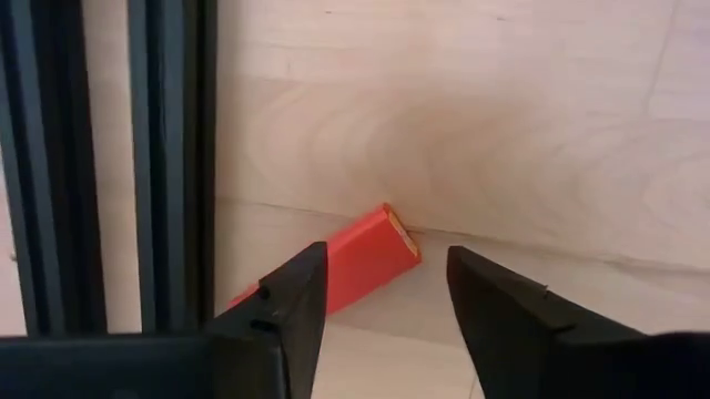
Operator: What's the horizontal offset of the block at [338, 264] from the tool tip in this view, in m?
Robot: Close to 0.017 m left.
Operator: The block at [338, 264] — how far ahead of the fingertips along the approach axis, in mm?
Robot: 18 mm more.
